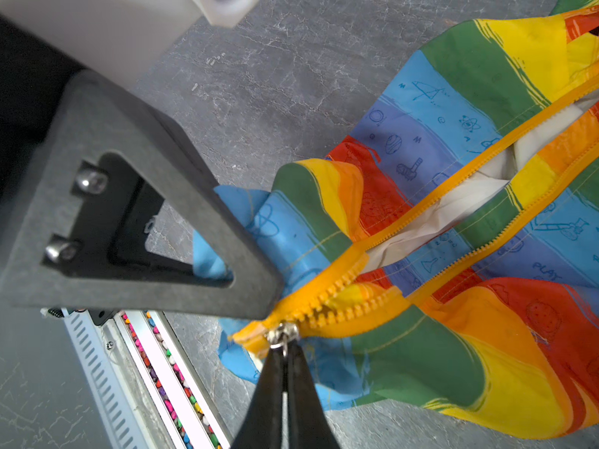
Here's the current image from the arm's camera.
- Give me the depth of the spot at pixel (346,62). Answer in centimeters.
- 34.5 centimeters
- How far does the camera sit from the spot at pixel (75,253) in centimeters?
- 7.0 centimeters
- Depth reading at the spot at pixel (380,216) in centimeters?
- 26.4 centimeters
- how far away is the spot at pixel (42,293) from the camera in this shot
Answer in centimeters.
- 6.6 centimeters
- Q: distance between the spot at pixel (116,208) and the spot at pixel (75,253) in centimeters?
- 1.7 centimeters
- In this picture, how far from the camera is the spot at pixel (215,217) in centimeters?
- 7.2 centimeters
